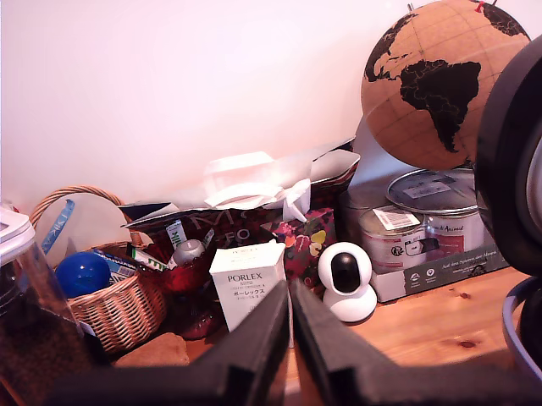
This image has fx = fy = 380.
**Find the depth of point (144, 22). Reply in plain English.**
The camera is separated from point (144, 22) by 566 mm.

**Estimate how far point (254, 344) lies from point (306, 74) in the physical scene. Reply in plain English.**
The segment joining point (306, 74) and point (254, 344) has a length of 589 mm.

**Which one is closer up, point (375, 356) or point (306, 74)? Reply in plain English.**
Between point (306, 74) and point (375, 356), the nearer to the camera turns out to be point (375, 356).

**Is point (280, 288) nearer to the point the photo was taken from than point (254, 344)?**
No.

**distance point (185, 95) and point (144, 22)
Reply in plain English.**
Point (144, 22) lies at a distance from point (185, 95) of about 116 mm.

